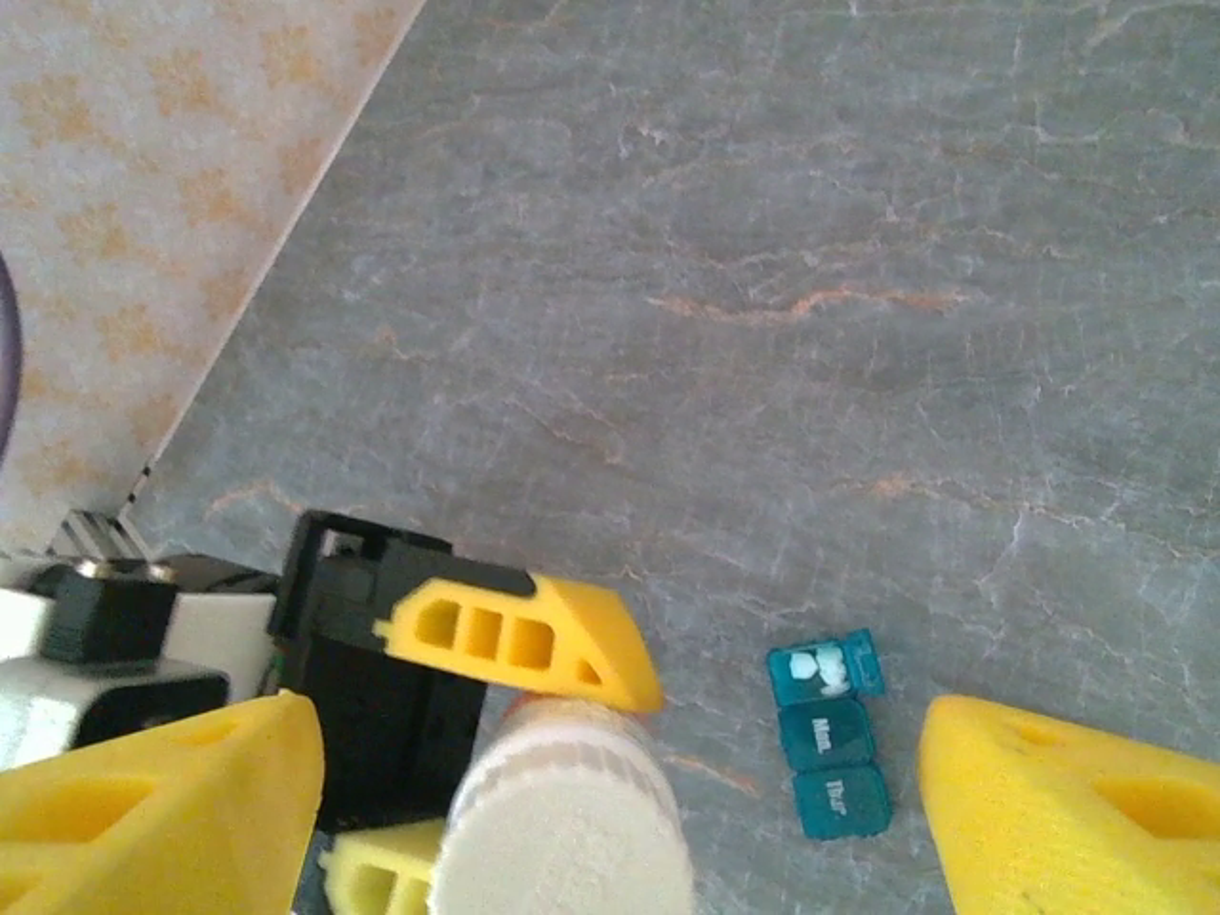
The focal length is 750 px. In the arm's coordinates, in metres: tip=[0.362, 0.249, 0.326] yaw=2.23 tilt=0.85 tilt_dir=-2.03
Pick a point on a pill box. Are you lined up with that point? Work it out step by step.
Pill box: at (830, 732)
Where the gripper would land if lowered straight down: (905, 686)
Gap right in the image ≈ -0.033 m
Gap up in the image ≈ -0.020 m
Image right, in the arm's axes = (cos(yaw), sin(yaw)) = (cos(2.23), sin(2.23)) = (-0.612, 0.790)
Image up, in the arm's axes = (-sin(yaw), cos(yaw)) = (-0.790, -0.612)
Move = gap right × image right + gap up × image up = -0.033 × (-0.612, 0.790) + (-0.020) × (-0.790, -0.612) = (0.036, -0.014) m
Target = tip + move = (0.362, 0.249) + (0.036, -0.014) = (0.398, 0.235) m
Distance to move = √(0.036² + (-0.014)²) = 0.039 m
Lined up (within 0.02 m)? 0.039 ≥ 0.02, so no
